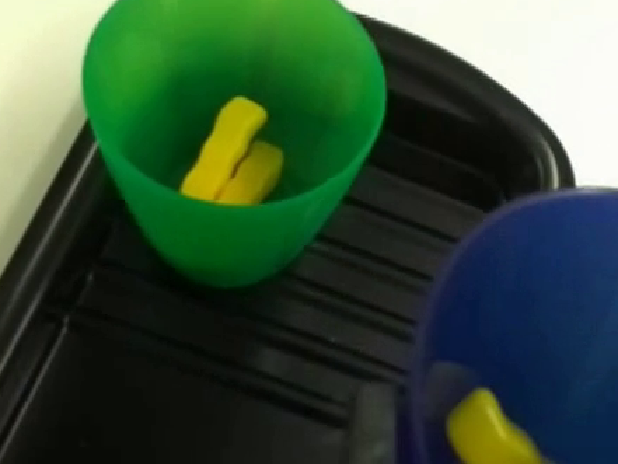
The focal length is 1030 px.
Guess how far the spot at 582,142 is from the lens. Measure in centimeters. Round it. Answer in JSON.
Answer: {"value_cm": 38}
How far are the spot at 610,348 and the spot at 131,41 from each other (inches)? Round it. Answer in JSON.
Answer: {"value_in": 6}
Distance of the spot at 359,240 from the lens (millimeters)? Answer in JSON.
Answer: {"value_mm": 344}
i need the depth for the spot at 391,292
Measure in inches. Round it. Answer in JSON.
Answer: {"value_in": 13}
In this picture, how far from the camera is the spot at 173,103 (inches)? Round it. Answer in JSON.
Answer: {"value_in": 13}
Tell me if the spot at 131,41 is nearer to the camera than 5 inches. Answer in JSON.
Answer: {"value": false}
